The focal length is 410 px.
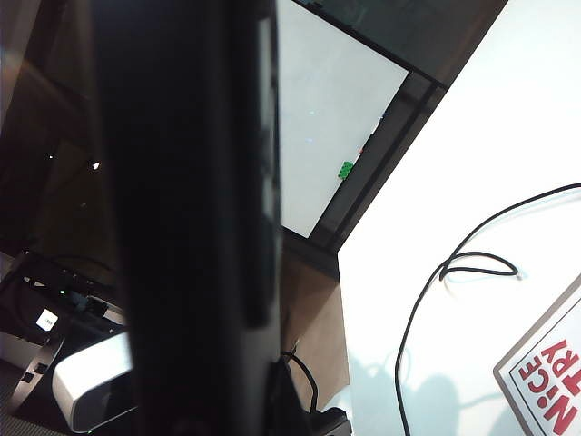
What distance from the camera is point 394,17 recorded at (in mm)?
2543

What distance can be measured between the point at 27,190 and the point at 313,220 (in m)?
2.045

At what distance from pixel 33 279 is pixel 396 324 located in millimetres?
409

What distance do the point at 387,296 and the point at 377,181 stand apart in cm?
201.2

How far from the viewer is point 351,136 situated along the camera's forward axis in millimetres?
2383

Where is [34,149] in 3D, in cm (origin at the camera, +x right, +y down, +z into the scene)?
(-179.1, -46.0, 283.8)

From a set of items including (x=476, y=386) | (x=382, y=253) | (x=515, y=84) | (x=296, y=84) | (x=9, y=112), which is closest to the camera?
(x=476, y=386)

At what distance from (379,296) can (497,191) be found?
20.6 centimetres

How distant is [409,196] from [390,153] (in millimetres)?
1900

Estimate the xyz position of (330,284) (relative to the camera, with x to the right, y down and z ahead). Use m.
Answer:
(0.228, 0.441, 2.669)

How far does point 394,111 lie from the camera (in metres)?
2.413

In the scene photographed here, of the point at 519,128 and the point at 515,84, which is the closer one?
the point at 519,128

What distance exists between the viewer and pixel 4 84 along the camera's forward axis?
254.9cm

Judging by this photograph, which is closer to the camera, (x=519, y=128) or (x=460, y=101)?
(x=519, y=128)

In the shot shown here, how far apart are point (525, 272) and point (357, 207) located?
86.48 inches

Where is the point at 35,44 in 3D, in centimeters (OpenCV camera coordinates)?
(-163.7, -108.7, 260.1)

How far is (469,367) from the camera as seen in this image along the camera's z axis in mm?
332

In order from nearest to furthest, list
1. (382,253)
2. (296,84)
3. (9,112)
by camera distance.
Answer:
(382,253), (296,84), (9,112)

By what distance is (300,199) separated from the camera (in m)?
2.435

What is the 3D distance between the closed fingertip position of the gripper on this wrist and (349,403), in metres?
0.434

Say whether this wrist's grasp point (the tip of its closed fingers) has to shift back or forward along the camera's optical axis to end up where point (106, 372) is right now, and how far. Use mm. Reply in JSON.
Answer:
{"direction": "forward", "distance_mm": 70}

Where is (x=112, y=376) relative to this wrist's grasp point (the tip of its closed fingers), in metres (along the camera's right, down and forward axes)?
(-0.065, 0.027, 0.070)

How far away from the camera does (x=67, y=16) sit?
260.5cm

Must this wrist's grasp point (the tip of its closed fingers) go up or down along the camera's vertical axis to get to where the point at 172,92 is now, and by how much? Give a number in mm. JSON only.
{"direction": "up", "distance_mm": 53}

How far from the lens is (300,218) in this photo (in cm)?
246.2

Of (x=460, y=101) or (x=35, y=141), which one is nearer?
(x=460, y=101)

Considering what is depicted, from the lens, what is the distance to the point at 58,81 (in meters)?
2.704
